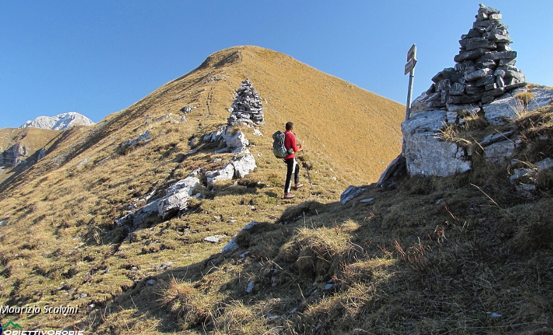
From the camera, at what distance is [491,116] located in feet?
24.9

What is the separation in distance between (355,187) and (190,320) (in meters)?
6.36

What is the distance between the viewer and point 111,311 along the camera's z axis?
22.8ft

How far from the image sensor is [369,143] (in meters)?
46.3

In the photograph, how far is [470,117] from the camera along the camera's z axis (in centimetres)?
785

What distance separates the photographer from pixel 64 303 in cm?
810

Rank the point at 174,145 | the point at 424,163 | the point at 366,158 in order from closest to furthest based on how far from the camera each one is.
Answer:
the point at 424,163 < the point at 174,145 < the point at 366,158

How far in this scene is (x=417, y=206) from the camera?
648cm

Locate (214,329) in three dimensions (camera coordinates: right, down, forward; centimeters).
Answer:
(-104, 271, 517)

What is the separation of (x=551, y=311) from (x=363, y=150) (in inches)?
1607

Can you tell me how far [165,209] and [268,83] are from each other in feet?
136

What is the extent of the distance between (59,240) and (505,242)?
15.1m

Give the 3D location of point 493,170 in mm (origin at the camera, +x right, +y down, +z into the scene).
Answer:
(4375, 50, 6143)

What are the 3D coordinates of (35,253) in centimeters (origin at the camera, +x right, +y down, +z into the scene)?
(-928, 332, 1185)

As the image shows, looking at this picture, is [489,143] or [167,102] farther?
[167,102]

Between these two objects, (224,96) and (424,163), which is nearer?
(424,163)

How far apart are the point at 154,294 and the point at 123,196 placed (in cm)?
973

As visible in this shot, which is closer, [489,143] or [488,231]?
[488,231]

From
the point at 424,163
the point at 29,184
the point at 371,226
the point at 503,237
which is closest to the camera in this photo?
the point at 503,237

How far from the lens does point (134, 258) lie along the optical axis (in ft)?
32.0

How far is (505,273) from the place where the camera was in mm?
3943

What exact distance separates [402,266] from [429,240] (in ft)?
2.50

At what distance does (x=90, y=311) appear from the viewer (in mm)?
7326
